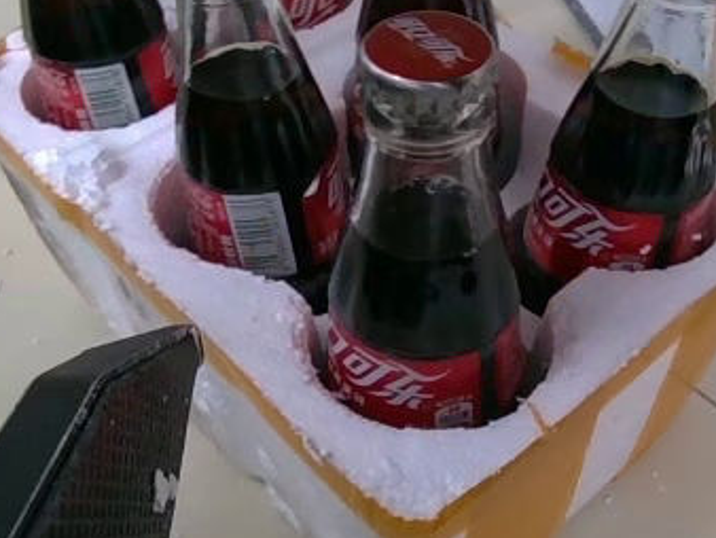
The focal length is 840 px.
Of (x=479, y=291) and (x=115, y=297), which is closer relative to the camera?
(x=479, y=291)

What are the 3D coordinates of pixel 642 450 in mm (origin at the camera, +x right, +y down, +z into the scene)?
(100, 64, 289)

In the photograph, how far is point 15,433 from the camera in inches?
2.77

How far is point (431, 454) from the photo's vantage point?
7.60 inches

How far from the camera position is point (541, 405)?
0.666ft

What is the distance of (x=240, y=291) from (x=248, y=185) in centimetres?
3.1

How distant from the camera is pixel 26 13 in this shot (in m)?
0.28

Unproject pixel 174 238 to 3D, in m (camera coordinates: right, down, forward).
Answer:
(-0.055, -0.009, 0.256)

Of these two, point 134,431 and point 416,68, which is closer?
point 134,431

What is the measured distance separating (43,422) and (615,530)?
242 millimetres

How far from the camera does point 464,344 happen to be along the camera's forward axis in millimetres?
195

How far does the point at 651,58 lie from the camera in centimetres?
21.5

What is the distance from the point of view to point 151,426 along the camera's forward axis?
8.3cm

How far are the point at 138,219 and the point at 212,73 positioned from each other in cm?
5.4

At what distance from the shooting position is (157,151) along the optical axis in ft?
0.92

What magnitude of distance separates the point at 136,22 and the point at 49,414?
0.24 m

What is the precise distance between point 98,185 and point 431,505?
14.6cm

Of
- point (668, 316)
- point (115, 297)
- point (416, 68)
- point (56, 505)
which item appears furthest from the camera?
point (115, 297)

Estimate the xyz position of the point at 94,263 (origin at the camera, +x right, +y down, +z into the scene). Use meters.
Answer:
(-0.089, -0.002, 0.284)

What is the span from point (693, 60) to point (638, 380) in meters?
0.09

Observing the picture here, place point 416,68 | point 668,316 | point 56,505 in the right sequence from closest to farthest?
point 56,505, point 416,68, point 668,316

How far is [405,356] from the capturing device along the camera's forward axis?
19.5 cm

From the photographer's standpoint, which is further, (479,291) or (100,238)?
(100,238)
